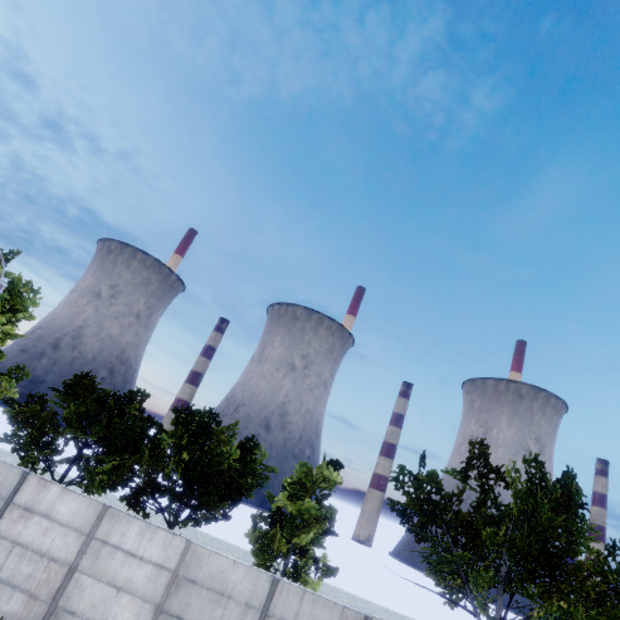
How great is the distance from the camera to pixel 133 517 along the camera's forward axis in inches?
505

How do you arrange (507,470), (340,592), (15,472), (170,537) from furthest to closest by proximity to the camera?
(340,592) → (507,470) → (15,472) → (170,537)

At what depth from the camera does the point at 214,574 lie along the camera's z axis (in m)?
12.0

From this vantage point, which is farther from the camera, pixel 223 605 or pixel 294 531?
pixel 294 531

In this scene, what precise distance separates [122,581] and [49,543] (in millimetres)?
2576

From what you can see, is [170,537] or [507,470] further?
[507,470]

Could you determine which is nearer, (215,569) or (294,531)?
(215,569)

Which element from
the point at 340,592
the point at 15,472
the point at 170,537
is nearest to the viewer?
the point at 170,537

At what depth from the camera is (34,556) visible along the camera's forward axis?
491 inches

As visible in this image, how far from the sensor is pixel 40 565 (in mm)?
12375

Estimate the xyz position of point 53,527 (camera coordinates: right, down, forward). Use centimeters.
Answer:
(-784, 678, 1280)

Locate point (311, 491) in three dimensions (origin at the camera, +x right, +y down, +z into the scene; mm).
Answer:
(137, 7803, 16973)

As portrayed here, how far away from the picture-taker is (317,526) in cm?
1602

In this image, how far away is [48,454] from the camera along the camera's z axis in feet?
53.7

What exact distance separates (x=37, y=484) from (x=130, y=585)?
442cm

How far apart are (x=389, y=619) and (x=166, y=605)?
2497 centimetres

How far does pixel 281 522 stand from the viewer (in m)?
18.3

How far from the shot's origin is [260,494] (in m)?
75.8

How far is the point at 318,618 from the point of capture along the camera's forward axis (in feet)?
37.5

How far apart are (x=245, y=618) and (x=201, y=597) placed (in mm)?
1412

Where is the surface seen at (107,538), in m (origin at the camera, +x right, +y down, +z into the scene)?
(-6.14, 7.09, 12.61)

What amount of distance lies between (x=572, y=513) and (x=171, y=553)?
557 inches

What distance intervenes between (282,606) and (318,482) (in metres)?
5.63
